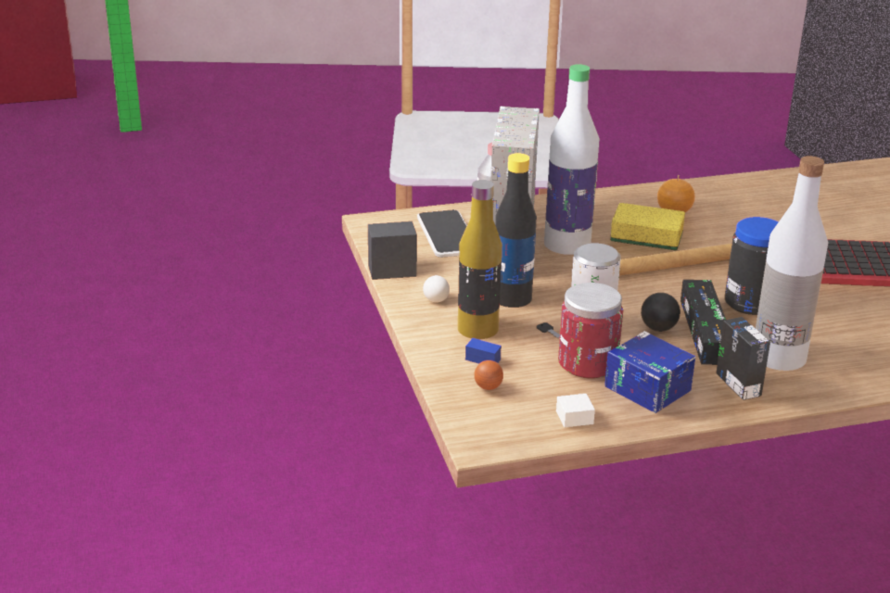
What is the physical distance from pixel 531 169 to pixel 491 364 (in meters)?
0.341

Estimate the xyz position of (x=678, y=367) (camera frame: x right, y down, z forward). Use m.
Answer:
(0.306, 0.093, 1.731)

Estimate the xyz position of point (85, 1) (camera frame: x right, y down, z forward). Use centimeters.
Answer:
(-137.7, -113.2, 504.9)

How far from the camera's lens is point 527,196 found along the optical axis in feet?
6.227

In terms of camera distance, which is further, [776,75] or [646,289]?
[776,75]

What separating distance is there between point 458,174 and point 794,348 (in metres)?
1.514

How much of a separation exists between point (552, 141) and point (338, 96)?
292.4 centimetres

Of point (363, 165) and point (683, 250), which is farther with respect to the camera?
point (363, 165)

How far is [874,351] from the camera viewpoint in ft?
6.158

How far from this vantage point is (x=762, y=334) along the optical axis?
5.988 feet

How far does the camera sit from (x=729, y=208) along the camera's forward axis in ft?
7.437

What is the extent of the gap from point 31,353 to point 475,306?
1836 millimetres

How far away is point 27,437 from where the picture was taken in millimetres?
3026

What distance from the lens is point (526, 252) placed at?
1924 mm

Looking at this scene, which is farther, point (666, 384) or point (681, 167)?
point (681, 167)

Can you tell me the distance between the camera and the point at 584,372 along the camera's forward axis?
5.889 ft

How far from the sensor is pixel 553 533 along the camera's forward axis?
2767mm
